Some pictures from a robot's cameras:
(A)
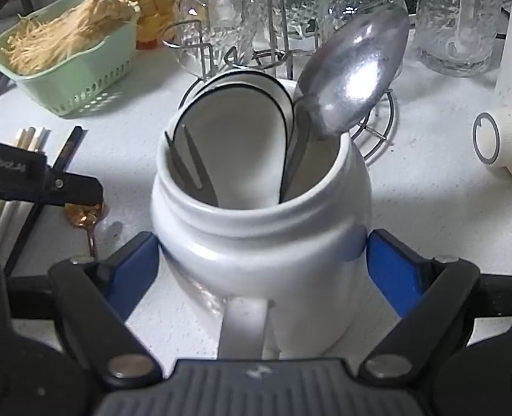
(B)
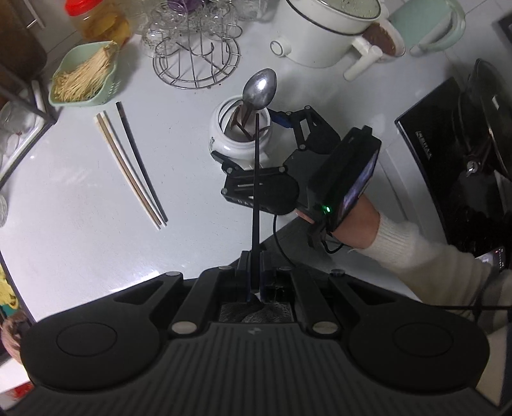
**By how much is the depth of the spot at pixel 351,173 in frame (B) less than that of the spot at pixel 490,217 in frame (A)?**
0.058 m

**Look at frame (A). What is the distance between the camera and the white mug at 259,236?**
0.121 m

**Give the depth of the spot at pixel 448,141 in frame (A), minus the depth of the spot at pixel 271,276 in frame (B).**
0.193 m

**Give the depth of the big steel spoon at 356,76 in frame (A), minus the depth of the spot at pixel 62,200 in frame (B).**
-0.218 m

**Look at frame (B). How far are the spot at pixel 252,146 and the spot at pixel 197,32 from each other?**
0.318 m

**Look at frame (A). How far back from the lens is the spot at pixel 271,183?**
0.140 m

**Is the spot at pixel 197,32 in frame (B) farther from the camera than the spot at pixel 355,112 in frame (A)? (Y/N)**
Y

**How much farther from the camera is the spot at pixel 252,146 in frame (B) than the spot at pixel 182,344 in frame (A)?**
0.059 m

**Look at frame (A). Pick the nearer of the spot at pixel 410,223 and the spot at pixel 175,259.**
the spot at pixel 175,259

